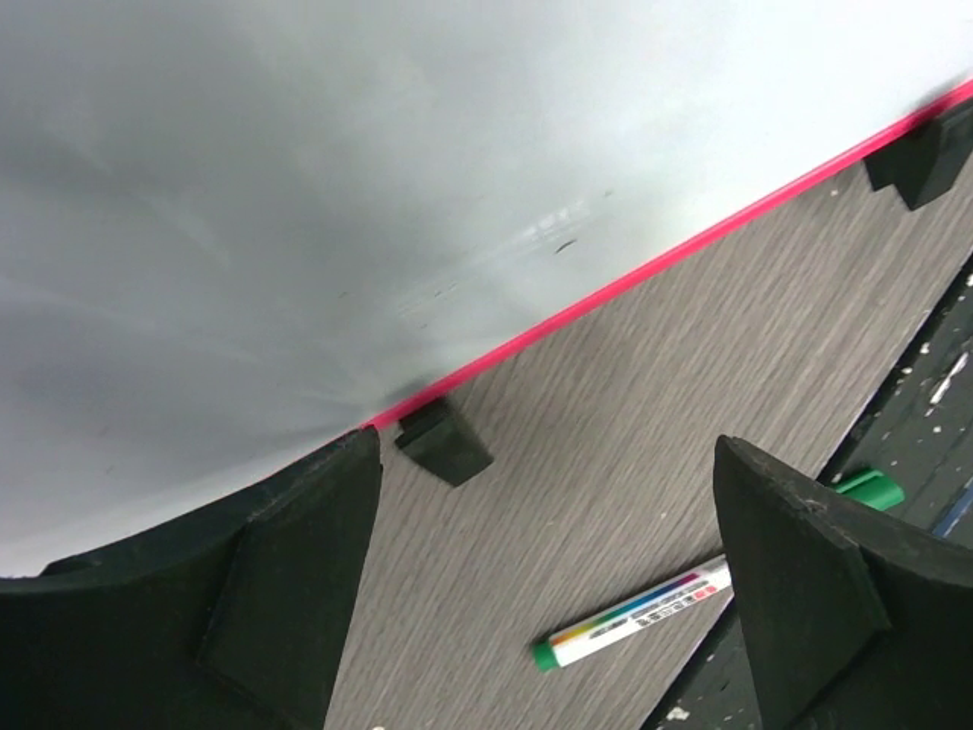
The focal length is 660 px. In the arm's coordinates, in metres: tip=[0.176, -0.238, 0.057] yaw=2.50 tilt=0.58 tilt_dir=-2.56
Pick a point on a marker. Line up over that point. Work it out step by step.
Marker: at (666, 599)
Going straight down, the gripper lands at: (512, 379)
Gap right in the picture: about 0.052 m
Gap up in the picture: about -0.082 m
Picture right, in the arm's axes = (cos(yaw), sin(yaw)) = (cos(2.50), sin(2.50)) = (-0.801, 0.598)
Picture up, in the arm's axes = (-sin(yaw), cos(yaw)) = (-0.598, -0.801)
Move = gap right * picture right + gap up * picture up = 0.052 * (-0.801, 0.598) + (-0.082) * (-0.598, -0.801) = (0.007, 0.097) m
Goal = tip + move = (0.176, -0.238) + (0.007, 0.097) = (0.183, -0.141) m
Length of the move = sqrt(0.007^2 + 0.097^2) = 0.097 m
Lined up before moving (within 0.02 m)? 0.097 >= 0.02, so no
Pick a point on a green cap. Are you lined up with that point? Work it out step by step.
Green cap: at (545, 657)
Going straight down, the gripper lands at: (512, 379)
Gap right in the picture: about 0.009 m
Gap up in the picture: about -0.102 m
Picture right, in the arm's axes = (cos(yaw), sin(yaw)) = (cos(2.50), sin(2.50)) = (-0.801, 0.598)
Picture up, in the arm's axes = (-sin(yaw), cos(yaw)) = (-0.598, -0.801)
Move = gap right * picture right + gap up * picture up = 0.009 * (-0.801, 0.598) + (-0.102) * (-0.598, -0.801) = (0.054, 0.087) m
Goal = tip + move = (0.176, -0.238) + (0.054, 0.087) = (0.230, -0.151) m
Length of the move = sqrt(0.054^2 + 0.087^2) = 0.102 m
Lined up (within 0.02 m)? 0.102 >= 0.02, so no
